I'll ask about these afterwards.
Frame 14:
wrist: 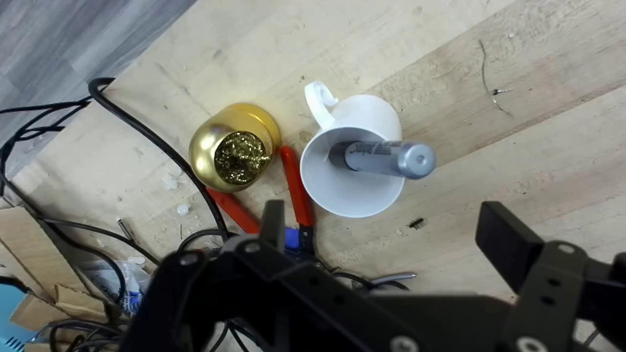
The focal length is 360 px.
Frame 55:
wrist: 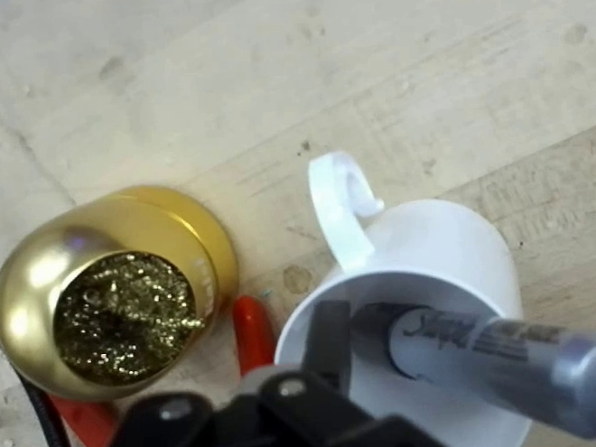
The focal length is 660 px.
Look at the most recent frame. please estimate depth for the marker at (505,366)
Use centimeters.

13.4 centimeters or so.

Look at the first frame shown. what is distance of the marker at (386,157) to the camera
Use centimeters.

About 19.9 centimeters.

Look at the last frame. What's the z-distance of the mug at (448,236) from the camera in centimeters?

The mug at (448,236) sits about 20.3 centimeters away.

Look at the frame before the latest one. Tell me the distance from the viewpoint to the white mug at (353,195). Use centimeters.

It's roughly 26.4 centimeters from the lens.

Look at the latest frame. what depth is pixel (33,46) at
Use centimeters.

It's about 26.7 centimeters away.

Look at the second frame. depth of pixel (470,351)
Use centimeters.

Looks like 15.0 centimeters.

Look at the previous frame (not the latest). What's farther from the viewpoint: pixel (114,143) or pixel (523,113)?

Pixel (114,143) lies farther out.

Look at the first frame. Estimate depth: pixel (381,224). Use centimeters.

It's about 36.9 centimeters away.

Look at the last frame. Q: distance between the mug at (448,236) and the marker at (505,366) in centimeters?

7.3 centimeters

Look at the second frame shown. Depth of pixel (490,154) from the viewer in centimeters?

Estimated at 23.5 centimeters.

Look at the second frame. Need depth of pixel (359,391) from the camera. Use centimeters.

Close to 21.0 centimeters.

